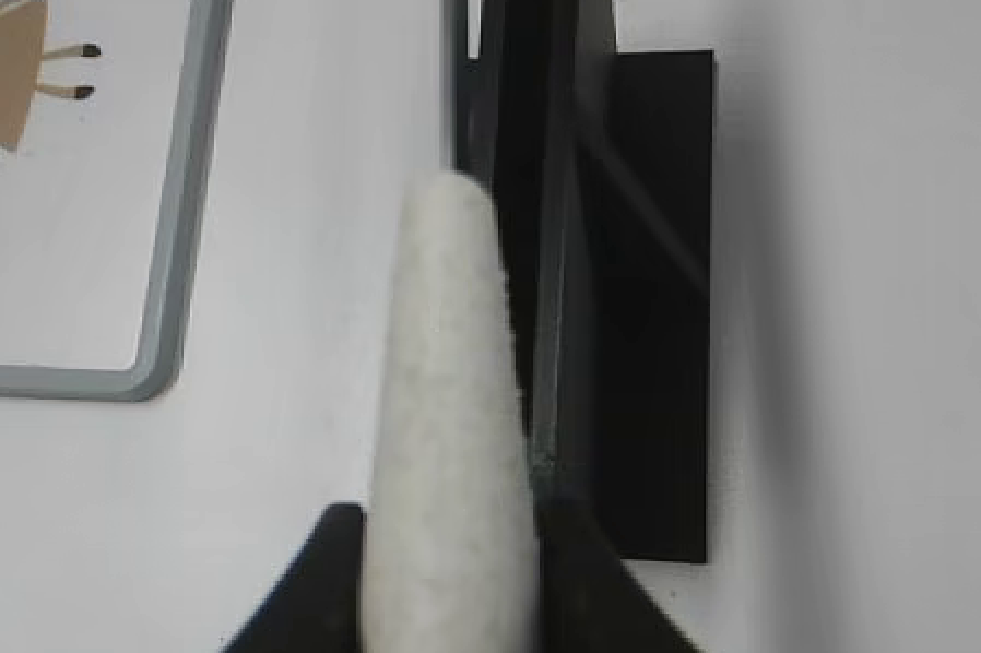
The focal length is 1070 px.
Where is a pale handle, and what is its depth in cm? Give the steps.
Location: (453, 514)
Endpoints: (365, 551), (536, 551)
Size in the image = 536 − 365 = 171 px
Physical size ≈ 1.6 cm
Depth = focal length × physical size / size in the image = 1070 × 1.6 / 171 = 10.0 cm
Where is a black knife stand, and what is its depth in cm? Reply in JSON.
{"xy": [582, 210], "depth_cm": 22.5}
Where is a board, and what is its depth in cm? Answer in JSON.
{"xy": [95, 210], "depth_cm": 35.7}
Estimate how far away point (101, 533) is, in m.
0.337
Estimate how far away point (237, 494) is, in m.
0.332
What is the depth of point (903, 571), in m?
0.294
